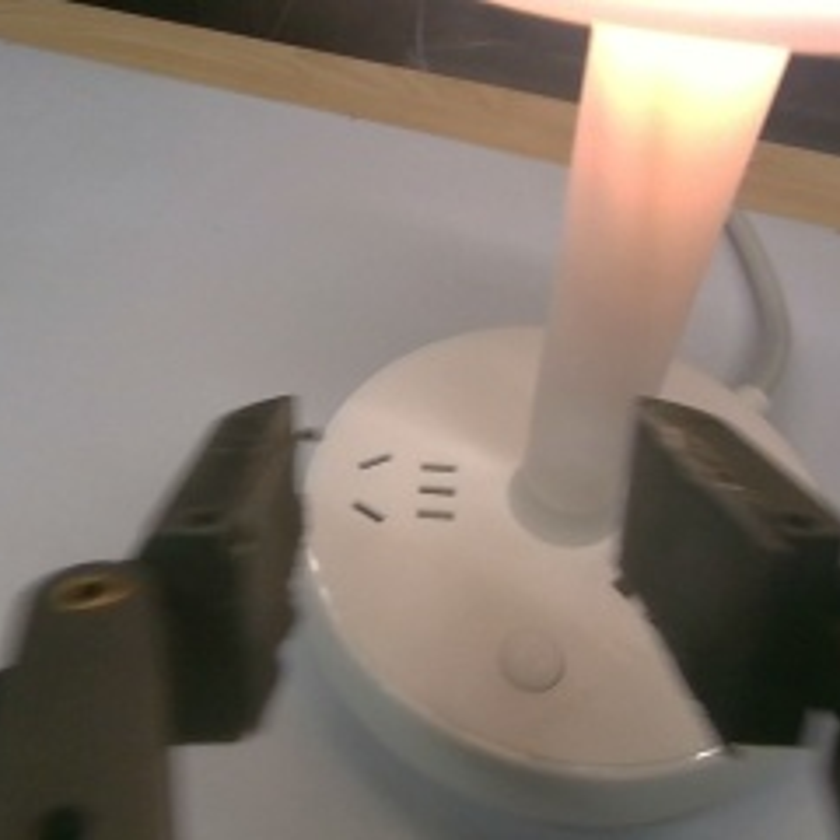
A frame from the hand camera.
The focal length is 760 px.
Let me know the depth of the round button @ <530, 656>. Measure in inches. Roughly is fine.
6 in
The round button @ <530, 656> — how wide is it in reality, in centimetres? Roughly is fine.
1 cm
